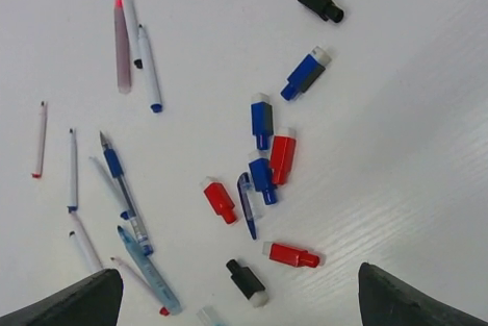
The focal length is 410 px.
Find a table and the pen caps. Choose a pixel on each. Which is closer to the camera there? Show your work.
Table: at (459, 128), depth ≈ 23.6 cm
Pen caps: at (272, 159), depth ≈ 29.1 cm
Compare the depths: 23.6 < 29.1
Answer: table
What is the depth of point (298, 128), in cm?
29.2
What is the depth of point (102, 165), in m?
0.41
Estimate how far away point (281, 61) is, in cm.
30.0
